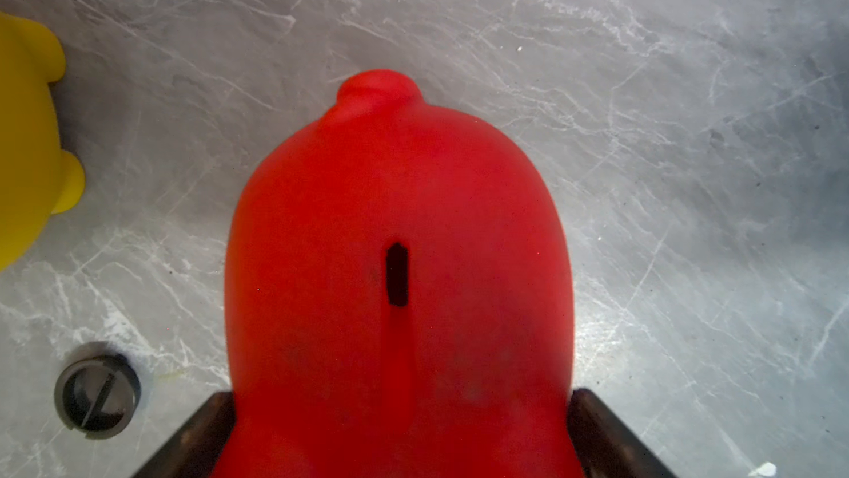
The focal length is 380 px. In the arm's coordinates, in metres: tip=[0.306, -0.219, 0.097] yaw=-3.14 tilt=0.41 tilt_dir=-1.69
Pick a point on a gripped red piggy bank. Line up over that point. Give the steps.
Gripped red piggy bank: pixel (403, 225)
Where the gripper would land: (396, 301)
Offset right in the image ≈ -0.001 m
Offset up in the image ≈ 0.046 m
Image right, in the arm's axes = (cos(yaw), sin(yaw)) = (cos(-3.14), sin(-3.14)) = (-1.000, -0.002)
Image up, in the arm's axes = (-sin(yaw), cos(yaw)) = (0.002, -1.000)
Move = offset right * image right + offset up * image up = -0.001 * (-1.000, -0.002) + 0.046 * (0.002, -1.000) = (0.001, -0.046) m
Goal = tip + move = (0.306, -0.219) + (0.001, -0.046) = (0.307, -0.265) m
Length of the move = sqrt(0.001^2 + (-0.046)^2) = 0.046 m
Already lined up (within 0.02 m)? 0.046 >= 0.02, so no
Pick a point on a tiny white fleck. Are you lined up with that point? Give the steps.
Tiny white fleck: pixel (762, 470)
Where the gripper would land: (396, 301)
Offset right in the image ≈ 0.181 m
Offset up in the image ≈ -0.083 m
Image right, in the arm's axes = (cos(yaw), sin(yaw)) = (cos(-3.14), sin(-3.14)) = (-1.000, -0.002)
Image up, in the arm's axes = (-sin(yaw), cos(yaw)) = (0.002, -1.000)
Move = offset right * image right + offset up * image up = 0.181 * (-1.000, -0.002) + (-0.083) * (0.002, -1.000) = (-0.181, 0.083) m
Goal = tip + move = (0.306, -0.219) + (-0.181, 0.083) = (0.125, -0.136) m
Length of the move = sqrt((-0.181)^2 + 0.083^2) = 0.199 m
Lined up (within 0.02 m)? 0.199 >= 0.02, so no
